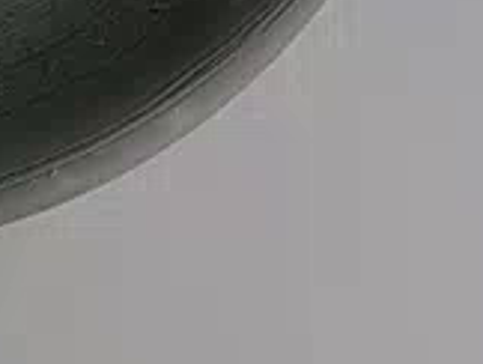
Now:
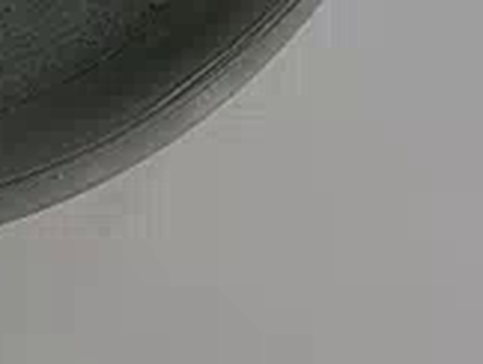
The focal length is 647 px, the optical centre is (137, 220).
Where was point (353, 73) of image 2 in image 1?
[219, 139]
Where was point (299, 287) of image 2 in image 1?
[165, 278]
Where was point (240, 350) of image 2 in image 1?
[120, 314]
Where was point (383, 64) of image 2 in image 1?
[241, 135]
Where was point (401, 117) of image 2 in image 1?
[248, 173]
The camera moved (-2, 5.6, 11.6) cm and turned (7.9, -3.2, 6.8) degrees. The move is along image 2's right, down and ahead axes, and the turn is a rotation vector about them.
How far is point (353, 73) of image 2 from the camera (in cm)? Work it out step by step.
Match in image 1: (219, 139)
Lens distortion: small
Without the rotation = (219, 139) rotated by (-7.9, 3.2, -6.8) degrees = (250, 217)
Shift in y = 217 - 73 = 144 px
Pixels from centre = 217 - 220 = -3 px
Depth = (focal length · move down - pixels from centre · move ahead) / shift = (647 · 5.6 - (-3) · 11.6) / 144 = (3623.2 - (-34.8)) / 144 = 3658 / 144 = 25.4 cm
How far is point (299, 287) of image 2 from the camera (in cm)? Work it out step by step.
Match in image 1: (165, 278)
Lens distortion: small
Without the rotation = (165, 278) rotated by (-7.9, 3.2, -6.8) degrees = (215, 364)
Shift in x = 215 - 299 = -84 px
Pixels from centre = 215 - 137 = 78 px
Depth = (focal length · move right - pixels from centre · move ahead) / shift = (647 · (-2) - 78 · 11.6) / (-84) = (-1294 - 904.8) / (-84) = -2198.8 / (-84) = 26.2 cm
